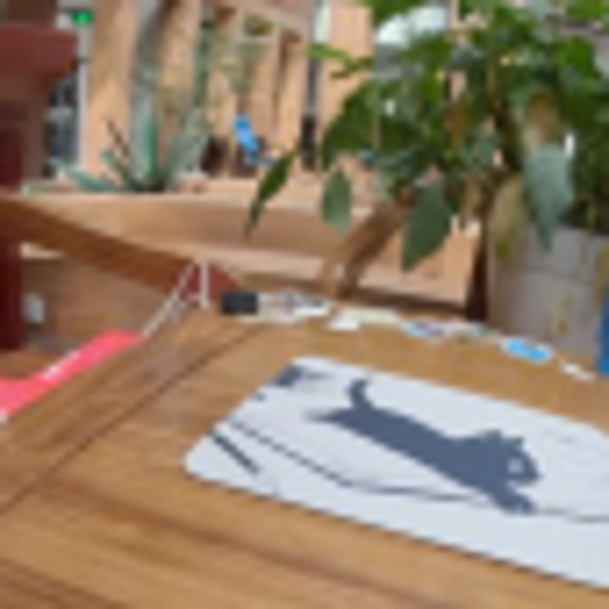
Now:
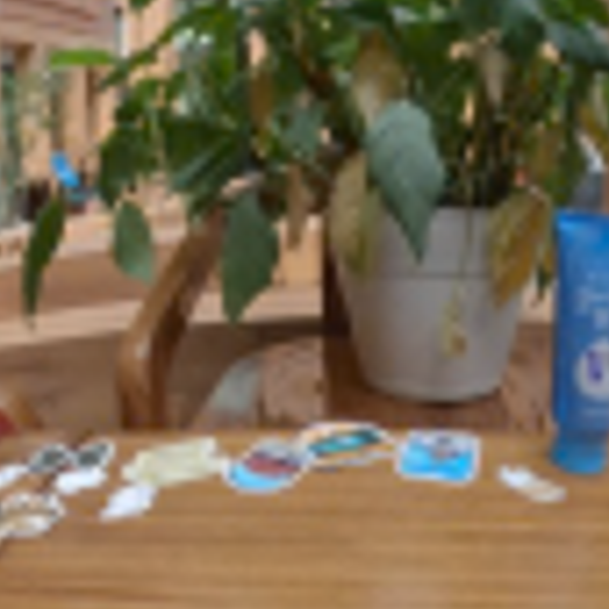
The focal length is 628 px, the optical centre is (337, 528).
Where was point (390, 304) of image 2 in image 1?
[520, 287]
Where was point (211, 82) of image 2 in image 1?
[419, 97]
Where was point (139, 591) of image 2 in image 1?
[351, 354]
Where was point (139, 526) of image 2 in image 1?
[350, 338]
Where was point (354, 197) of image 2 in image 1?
[510, 204]
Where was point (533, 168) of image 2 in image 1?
out of view
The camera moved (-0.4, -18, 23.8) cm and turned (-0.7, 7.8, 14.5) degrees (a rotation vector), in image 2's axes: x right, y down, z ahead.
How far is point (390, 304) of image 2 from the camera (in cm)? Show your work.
In image 1: (520, 287)
Lens distortion: too large to triangulate
Estimated depth ≈ 72.9 cm
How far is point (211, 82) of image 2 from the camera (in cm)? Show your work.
In image 1: (419, 97)
Lens distortion: too large to triangulate
Estimated depth ≈ 76.6 cm
